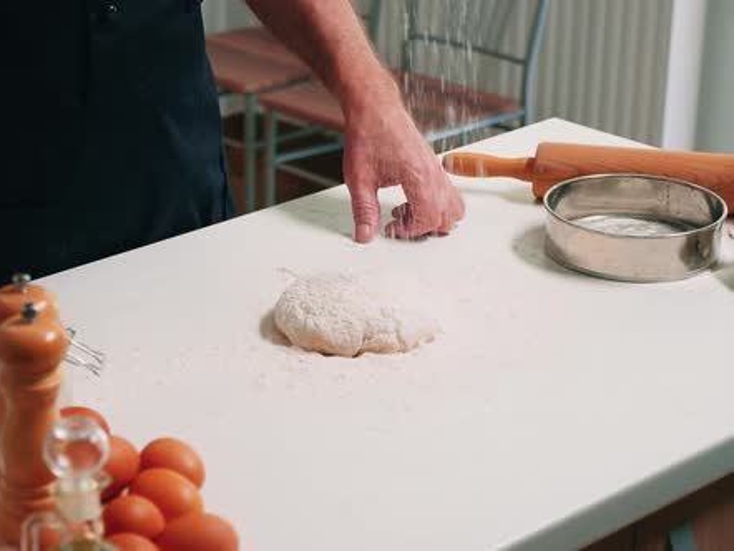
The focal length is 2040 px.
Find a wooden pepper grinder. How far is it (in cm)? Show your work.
Position in the image: (27, 414)
Endpoints: (15, 543), (32, 306)
Size in pixels = √((32 − 15)² + (543 − 306)²) = 238 px
True size ≈ 17.4 cm
Distance from the camera = focal length × true size / size in pixels = 2040 × 17.4 / 238 = 149.1 cm
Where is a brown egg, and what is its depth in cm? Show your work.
Position in the image: (168, 492)
Endpoints: (135, 478), (201, 507)
Size in pixels = √((201 − 135)² + (507 − 478)²) = 72 px
True size ≈ 5.3 cm
Distance from the camera = focal length × true size / size in pixels = 2040 × 5.3 / 72 = 150.2 cm
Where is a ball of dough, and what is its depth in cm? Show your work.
Position in the image: (349, 317)
Endpoints: (274, 307), (437, 329)
Size in pixels = √((437 − 274)² + (329 − 307)²) = 164 px
True size ≈ 14.9 cm
Distance from the camera = focal length × true size / size in pixels = 2040 × 14.9 / 164 = 185.3 cm
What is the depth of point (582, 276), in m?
2.033
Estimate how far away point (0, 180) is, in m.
2.195
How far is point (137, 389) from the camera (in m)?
1.788
